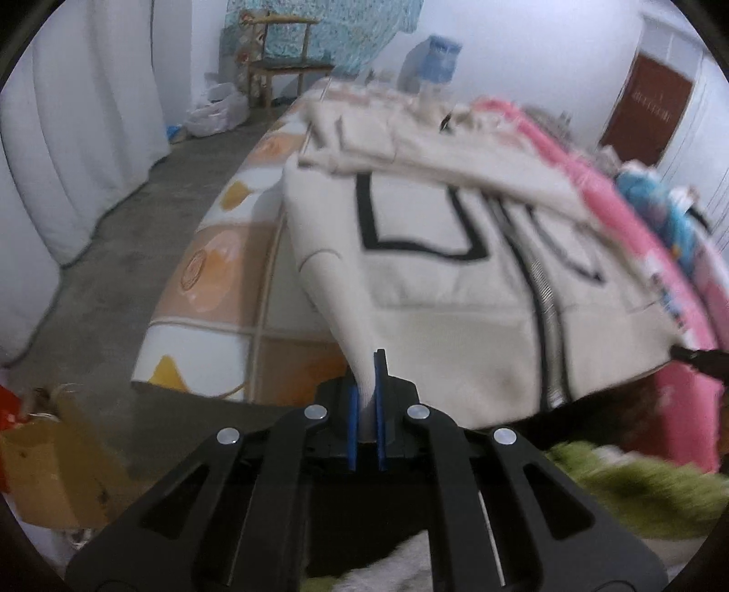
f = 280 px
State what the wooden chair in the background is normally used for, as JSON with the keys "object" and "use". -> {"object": "wooden chair", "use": "sitting"}
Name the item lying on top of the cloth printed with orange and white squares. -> cream fabric item with black trim
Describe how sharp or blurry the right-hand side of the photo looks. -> blurry
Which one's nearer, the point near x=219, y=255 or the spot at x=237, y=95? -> the point near x=219, y=255
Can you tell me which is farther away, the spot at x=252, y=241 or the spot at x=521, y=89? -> the spot at x=521, y=89
